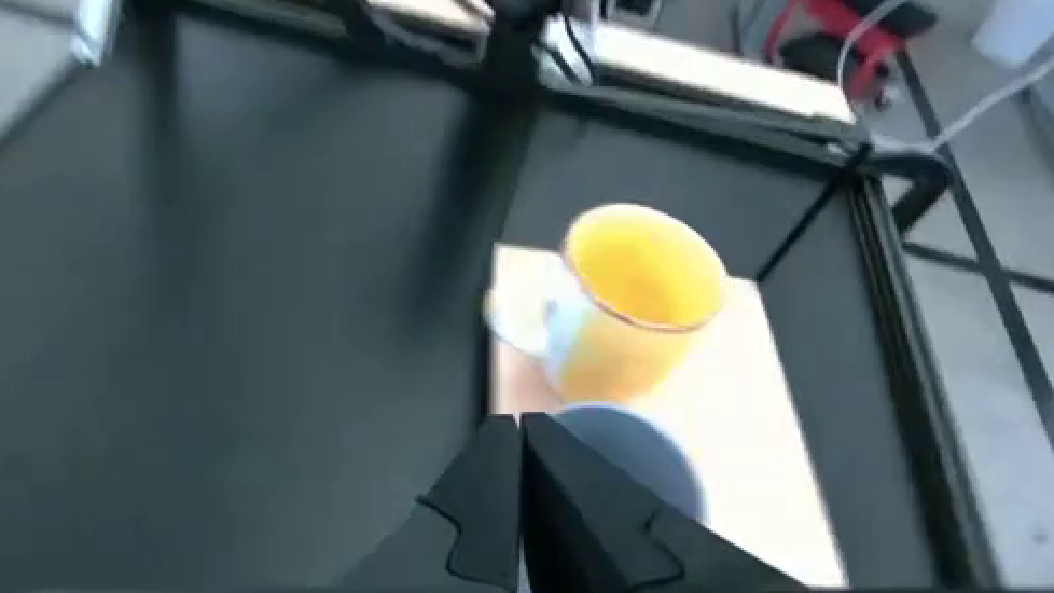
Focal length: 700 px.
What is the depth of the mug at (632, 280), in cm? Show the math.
Real size ~ 11.1 cm
Edge pixels: (543, 370), (687, 226)
Size in pixels = sqrt((687 - 543)**2 + (370 - 226)**2) = 204 px
Distance = focal length * real size / size in pixels = 700 * 11.1 / 204 = 38.1 cm
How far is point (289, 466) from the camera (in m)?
0.420
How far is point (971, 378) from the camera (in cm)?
175.3
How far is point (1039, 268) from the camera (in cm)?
209.2
